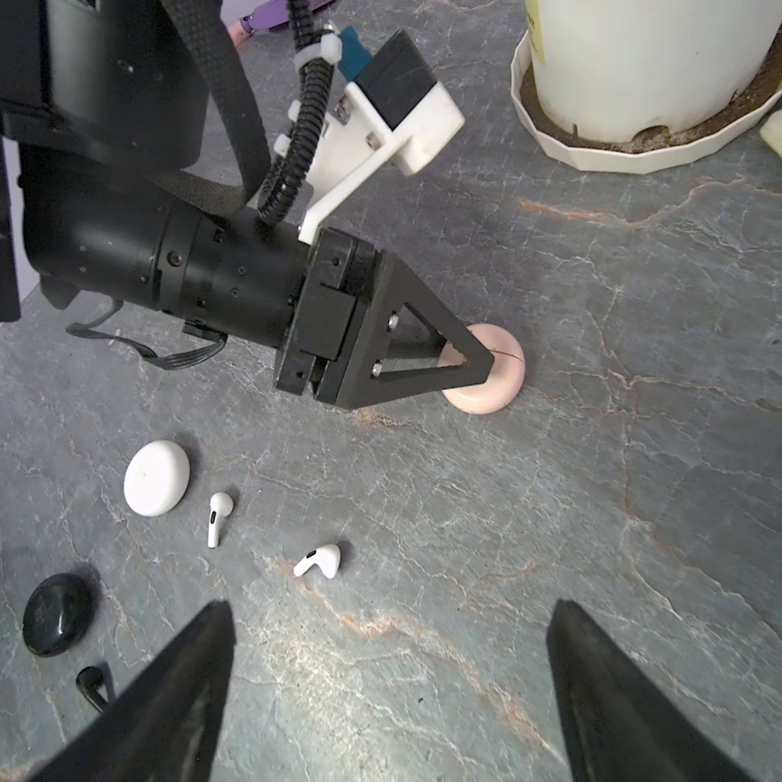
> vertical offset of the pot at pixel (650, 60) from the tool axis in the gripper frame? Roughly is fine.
12 cm up.
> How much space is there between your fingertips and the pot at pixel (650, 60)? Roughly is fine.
28 cm.
